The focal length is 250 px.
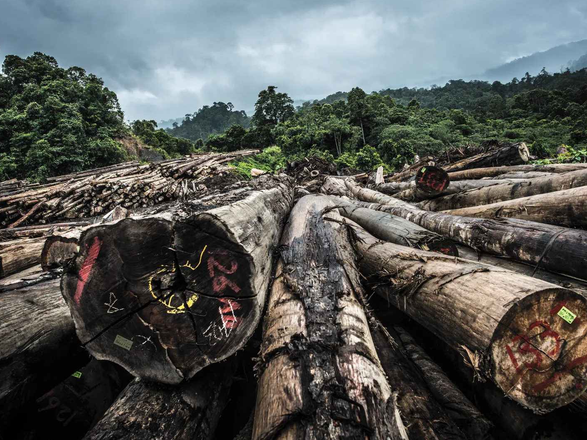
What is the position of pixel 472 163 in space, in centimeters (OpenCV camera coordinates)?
(596, -189, 793)

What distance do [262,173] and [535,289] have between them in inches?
393

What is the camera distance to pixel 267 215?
2756 mm

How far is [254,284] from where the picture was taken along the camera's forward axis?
1.69 metres

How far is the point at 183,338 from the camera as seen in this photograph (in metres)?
1.59

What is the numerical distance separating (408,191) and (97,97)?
2930 centimetres

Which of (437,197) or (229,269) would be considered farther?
(437,197)

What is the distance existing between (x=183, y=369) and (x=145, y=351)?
27 cm

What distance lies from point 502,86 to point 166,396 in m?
94.9

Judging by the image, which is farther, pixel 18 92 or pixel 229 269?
pixel 18 92

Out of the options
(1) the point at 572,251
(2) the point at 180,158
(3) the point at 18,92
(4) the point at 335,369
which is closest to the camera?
(4) the point at 335,369

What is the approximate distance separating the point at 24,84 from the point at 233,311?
33022 mm

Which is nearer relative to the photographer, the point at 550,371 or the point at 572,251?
the point at 550,371

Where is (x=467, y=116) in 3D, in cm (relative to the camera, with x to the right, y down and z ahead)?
(2538, -1520, 3489)

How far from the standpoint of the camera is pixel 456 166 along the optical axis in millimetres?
8236

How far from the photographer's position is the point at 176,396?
5.38 ft

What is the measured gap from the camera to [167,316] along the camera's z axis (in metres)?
1.58

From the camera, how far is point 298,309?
67.9 inches

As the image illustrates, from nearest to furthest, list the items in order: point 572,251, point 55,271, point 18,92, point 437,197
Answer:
point 572,251, point 55,271, point 437,197, point 18,92

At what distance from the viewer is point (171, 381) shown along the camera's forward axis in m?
1.63

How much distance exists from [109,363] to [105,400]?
0.30m

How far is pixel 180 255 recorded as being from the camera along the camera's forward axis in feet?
5.18

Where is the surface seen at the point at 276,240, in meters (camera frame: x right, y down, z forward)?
(-0.19, 0.24, 2.88)
